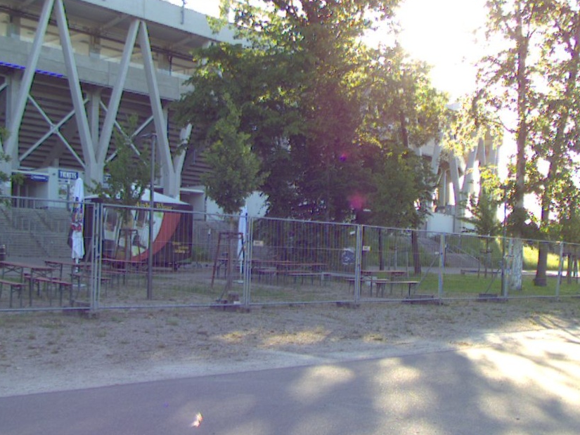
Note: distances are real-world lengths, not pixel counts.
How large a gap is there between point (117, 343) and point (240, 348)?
1668 mm

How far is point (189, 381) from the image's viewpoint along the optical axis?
6960 millimetres

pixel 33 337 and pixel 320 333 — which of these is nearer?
pixel 33 337

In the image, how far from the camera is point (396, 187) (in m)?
29.6

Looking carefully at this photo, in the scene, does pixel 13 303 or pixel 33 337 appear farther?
pixel 13 303

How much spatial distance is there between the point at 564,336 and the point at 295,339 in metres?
5.49

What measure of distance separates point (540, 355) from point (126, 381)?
20.8 ft

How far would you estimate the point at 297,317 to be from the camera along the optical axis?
13331 millimetres

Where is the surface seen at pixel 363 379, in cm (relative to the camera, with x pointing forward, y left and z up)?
(751, -79, -169)

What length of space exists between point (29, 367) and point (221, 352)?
2558 mm

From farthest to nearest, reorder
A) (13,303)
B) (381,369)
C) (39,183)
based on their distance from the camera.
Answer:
(39,183), (13,303), (381,369)

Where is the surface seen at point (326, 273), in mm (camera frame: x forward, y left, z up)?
(29189, -1501, -2269)

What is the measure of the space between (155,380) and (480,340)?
6645 mm

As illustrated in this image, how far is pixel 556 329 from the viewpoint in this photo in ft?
46.3

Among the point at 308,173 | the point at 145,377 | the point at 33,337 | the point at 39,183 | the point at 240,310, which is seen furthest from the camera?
the point at 39,183

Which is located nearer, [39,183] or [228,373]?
[228,373]

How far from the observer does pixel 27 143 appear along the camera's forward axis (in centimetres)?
7219

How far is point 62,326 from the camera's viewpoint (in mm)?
10582

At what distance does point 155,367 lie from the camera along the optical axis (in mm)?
7684

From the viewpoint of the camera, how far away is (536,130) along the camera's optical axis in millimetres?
36082

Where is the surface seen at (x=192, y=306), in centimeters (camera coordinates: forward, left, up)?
(1490, 211, -185)

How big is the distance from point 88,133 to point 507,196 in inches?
1853

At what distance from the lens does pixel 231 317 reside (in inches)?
507
